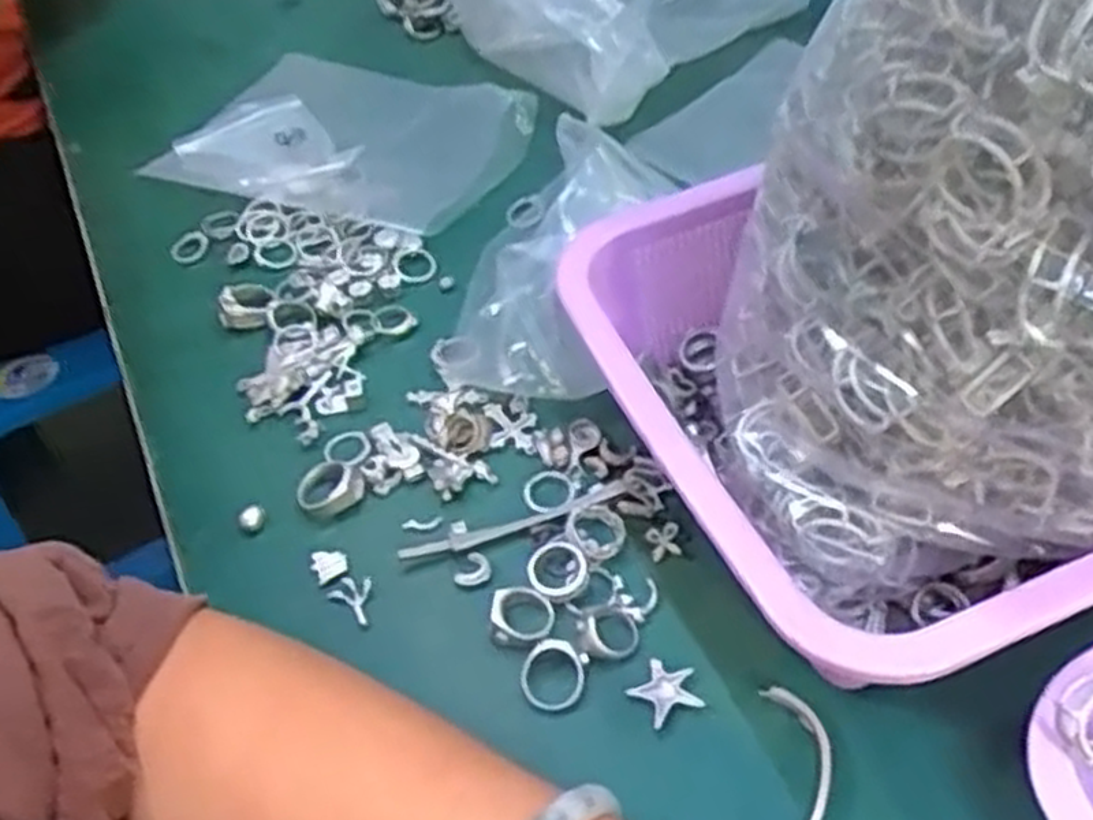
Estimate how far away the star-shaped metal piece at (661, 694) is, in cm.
37.4
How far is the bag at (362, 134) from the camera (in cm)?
60.8
